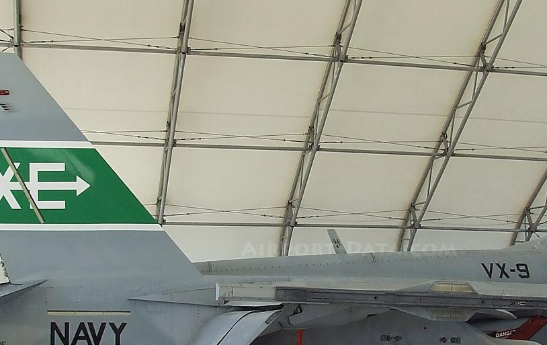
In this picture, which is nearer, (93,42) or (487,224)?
(93,42)

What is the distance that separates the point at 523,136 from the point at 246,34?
6.94 metres

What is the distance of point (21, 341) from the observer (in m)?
7.96

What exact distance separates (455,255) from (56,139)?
4.39 meters

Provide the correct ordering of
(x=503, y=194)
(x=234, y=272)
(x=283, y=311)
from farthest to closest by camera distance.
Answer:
(x=503, y=194), (x=234, y=272), (x=283, y=311)

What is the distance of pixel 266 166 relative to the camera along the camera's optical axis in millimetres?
19010

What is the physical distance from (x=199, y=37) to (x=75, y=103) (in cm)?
293

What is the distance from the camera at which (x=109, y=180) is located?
333 inches

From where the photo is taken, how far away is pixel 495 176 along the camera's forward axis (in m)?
19.8

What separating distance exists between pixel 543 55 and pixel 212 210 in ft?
26.7

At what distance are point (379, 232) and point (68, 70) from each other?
8.19m

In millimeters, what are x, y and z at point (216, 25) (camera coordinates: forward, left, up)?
(16480, 1059, 2775)

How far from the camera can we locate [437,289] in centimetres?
745

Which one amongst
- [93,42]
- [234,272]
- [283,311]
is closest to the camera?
[283,311]

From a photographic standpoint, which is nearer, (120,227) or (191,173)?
(120,227)

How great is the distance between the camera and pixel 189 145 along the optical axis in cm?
1827

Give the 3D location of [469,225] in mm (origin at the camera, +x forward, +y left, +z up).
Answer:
(20655, -4911, -1321)

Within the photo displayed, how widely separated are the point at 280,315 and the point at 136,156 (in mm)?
11532

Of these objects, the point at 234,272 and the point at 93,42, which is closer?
the point at 234,272

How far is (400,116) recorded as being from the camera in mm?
18389

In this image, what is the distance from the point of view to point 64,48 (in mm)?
16462

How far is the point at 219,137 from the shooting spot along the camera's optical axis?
723 inches

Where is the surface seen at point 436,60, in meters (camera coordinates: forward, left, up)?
(17.43, -3.39, 2.31)
